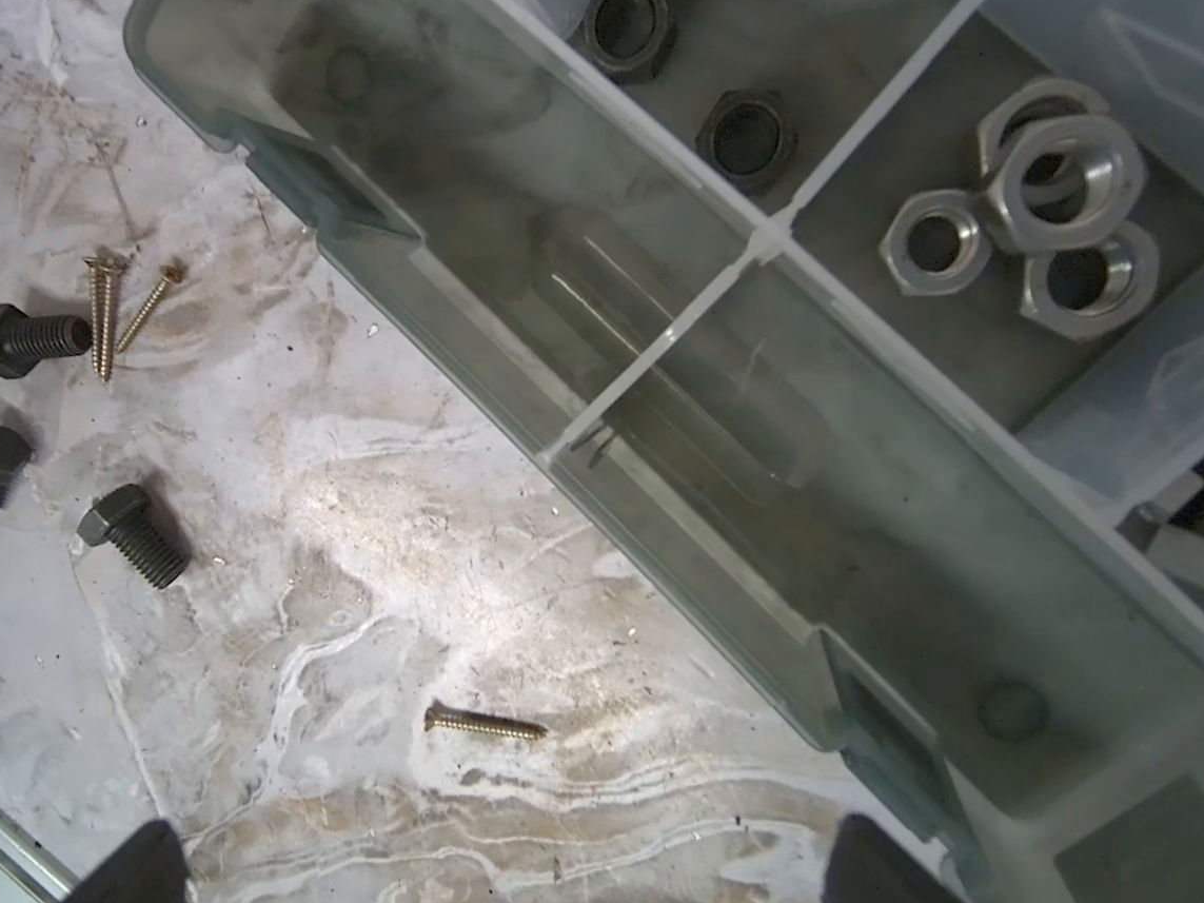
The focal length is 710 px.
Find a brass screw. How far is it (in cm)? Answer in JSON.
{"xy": [441, 718], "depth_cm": 23.1}
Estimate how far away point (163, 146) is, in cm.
23.2
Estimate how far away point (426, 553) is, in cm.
22.7
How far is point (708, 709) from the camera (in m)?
0.21
